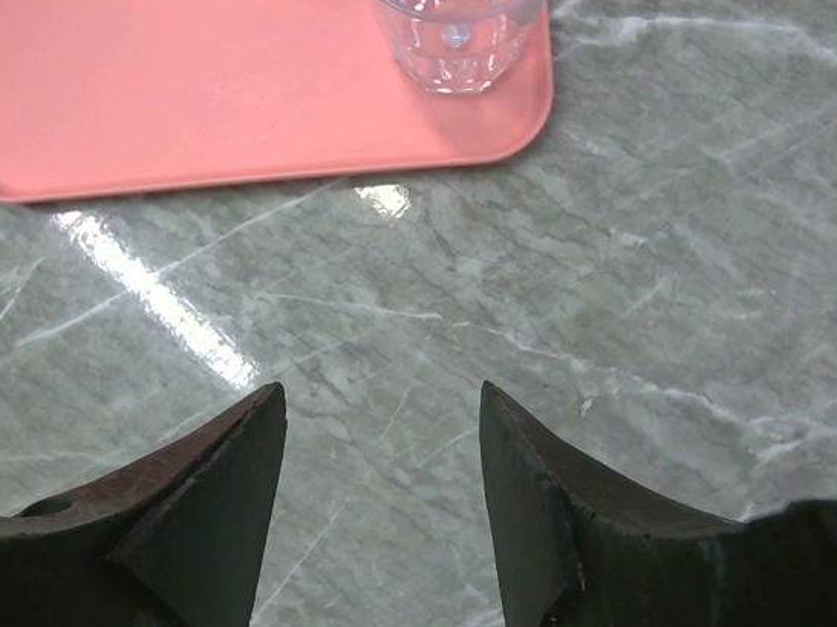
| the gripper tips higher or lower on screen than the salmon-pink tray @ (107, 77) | lower |
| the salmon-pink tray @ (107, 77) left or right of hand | left |
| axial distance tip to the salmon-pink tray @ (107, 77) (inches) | 8.6 |
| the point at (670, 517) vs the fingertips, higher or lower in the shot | lower |
